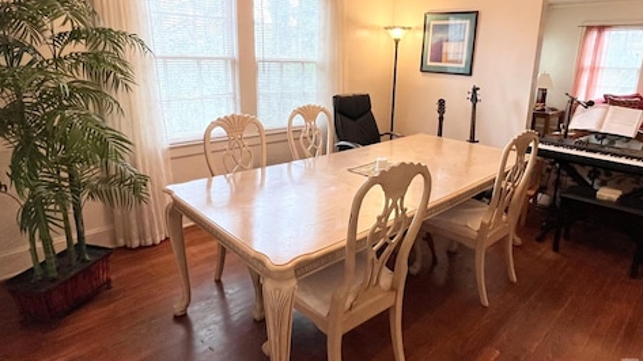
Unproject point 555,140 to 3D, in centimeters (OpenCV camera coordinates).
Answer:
(195, -33, 340)

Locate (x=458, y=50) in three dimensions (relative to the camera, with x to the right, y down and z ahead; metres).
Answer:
(1.42, -1.33, 4.26)

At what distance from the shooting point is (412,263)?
2.72 metres

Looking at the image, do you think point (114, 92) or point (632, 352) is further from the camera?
point (114, 92)

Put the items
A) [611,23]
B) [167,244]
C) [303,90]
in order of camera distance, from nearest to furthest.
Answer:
1. [167,244]
2. [303,90]
3. [611,23]

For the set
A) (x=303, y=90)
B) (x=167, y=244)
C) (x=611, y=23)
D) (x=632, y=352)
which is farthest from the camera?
(x=611, y=23)

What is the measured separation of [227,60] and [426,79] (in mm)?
2293

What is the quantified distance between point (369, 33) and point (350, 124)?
3.88 feet

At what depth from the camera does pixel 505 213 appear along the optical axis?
2458 millimetres

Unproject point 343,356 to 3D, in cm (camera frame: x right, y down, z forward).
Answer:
(10, 82, 189)

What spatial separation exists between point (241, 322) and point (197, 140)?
1693 mm

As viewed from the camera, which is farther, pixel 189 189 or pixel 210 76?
pixel 210 76

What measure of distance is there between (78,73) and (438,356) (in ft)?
8.26

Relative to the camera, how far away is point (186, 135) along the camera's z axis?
10.7 feet

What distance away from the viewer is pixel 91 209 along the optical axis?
2.84m

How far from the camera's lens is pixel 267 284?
134 centimetres

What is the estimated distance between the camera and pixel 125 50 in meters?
2.62

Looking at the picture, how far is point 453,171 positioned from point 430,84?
2.50 meters

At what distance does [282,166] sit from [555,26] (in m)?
6.88

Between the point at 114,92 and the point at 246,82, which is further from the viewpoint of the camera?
the point at 246,82

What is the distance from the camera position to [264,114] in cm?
378

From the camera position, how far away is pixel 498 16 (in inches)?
154

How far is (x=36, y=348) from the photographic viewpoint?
1909 millimetres
